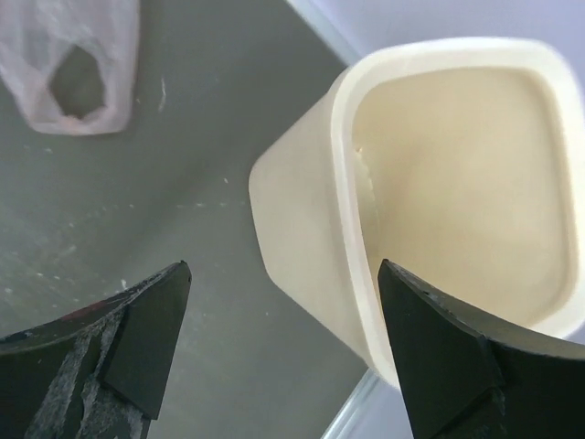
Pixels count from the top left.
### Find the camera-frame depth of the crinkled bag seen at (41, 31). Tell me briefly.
Looks like 0.365 metres.

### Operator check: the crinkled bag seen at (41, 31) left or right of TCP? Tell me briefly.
Confirmed: left.

